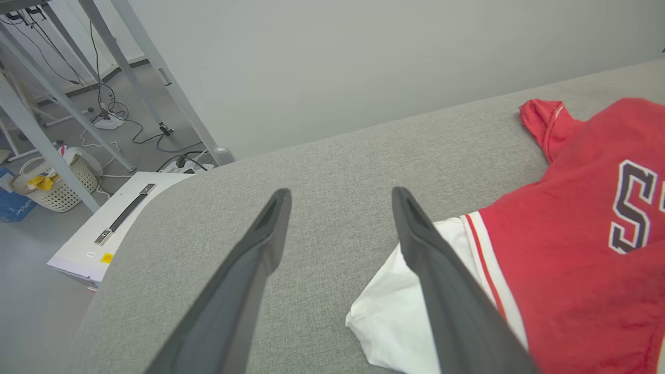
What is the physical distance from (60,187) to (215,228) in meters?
1.002

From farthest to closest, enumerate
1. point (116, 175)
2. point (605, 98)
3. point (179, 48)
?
point (116, 175)
point (179, 48)
point (605, 98)

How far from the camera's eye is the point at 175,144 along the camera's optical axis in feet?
3.607

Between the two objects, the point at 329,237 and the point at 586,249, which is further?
the point at 329,237

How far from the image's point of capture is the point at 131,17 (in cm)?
40.6

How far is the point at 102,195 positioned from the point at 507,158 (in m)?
1.260

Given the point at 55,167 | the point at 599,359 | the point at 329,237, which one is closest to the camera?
the point at 599,359

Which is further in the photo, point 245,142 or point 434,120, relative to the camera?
point 245,142

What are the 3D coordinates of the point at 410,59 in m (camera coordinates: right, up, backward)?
(0.154, 0.235, -0.497)

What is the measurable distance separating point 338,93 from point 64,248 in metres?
0.712

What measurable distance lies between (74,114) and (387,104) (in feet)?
3.578

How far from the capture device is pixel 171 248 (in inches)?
10.68

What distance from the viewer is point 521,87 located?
55.9 cm

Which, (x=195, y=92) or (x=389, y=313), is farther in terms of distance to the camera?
(x=195, y=92)

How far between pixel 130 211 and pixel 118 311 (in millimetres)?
462

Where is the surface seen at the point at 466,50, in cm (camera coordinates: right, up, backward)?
(26.5, 25.3, -49.4)

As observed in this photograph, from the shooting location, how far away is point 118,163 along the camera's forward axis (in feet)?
3.487

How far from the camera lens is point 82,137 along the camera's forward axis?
1341mm

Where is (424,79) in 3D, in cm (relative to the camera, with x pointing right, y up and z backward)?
(19.3, 20.9, -52.8)

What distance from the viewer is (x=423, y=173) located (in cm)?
26.8

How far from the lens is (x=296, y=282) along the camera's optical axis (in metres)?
0.211

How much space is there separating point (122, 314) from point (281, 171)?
21.2cm

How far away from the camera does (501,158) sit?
10.36 inches
